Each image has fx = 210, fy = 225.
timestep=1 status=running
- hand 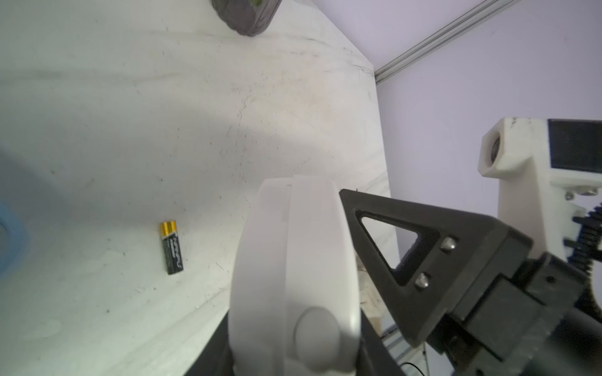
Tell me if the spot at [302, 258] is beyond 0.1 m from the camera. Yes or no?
No
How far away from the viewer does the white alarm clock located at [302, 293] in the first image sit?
Approximately 0.061 m
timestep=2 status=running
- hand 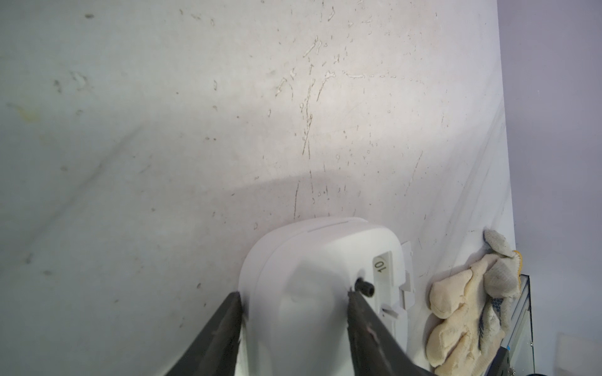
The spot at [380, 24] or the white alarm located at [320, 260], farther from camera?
The spot at [380, 24]
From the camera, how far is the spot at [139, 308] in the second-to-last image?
Approximately 0.192 m
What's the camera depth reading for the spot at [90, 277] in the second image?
Approximately 0.077 m
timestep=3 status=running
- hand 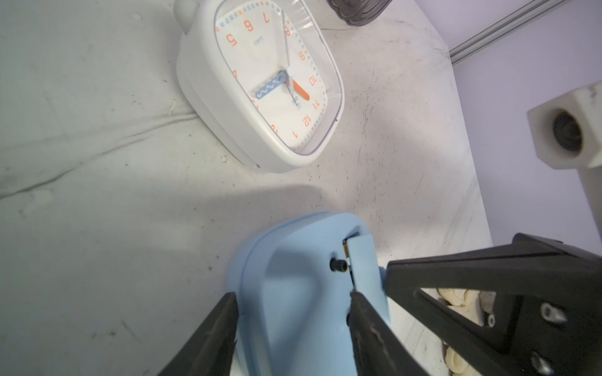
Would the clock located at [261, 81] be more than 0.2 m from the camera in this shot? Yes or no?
No
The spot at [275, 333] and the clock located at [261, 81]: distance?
Approximately 0.114 m
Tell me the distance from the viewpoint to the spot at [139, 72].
Approximately 0.109 m
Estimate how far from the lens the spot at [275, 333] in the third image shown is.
Approximately 0.088 m
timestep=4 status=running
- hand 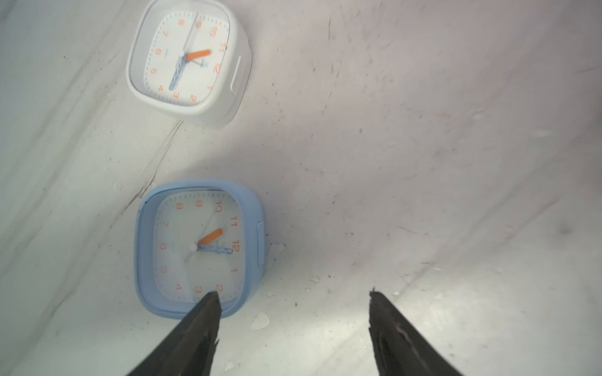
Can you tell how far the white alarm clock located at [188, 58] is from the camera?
Approximately 0.177 m
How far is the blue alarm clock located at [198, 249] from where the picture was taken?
Approximately 0.158 m
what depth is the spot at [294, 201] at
Approximately 0.175 m
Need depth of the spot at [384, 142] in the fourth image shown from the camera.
Approximately 0.160 m
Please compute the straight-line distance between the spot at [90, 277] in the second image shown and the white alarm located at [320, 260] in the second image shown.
Approximately 0.086 m
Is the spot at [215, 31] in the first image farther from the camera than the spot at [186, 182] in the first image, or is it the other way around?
The spot at [215, 31] in the first image
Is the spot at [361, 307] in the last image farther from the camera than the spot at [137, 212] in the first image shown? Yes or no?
No
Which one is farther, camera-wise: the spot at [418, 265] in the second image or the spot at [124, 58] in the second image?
The spot at [418, 265] in the second image
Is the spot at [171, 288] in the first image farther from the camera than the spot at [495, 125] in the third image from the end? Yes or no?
No
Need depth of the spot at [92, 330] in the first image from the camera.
Approximately 0.170 m
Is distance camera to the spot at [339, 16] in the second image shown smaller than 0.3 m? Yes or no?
Yes
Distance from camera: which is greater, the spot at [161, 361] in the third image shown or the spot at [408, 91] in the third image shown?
The spot at [408, 91] in the third image shown
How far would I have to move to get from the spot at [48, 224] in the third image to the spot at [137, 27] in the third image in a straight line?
Approximately 0.099 m
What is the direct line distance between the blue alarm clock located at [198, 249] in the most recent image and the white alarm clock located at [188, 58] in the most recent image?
Approximately 0.147 m
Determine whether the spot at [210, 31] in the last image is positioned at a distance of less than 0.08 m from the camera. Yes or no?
No
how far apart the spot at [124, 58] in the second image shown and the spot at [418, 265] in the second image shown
Approximately 0.259 m
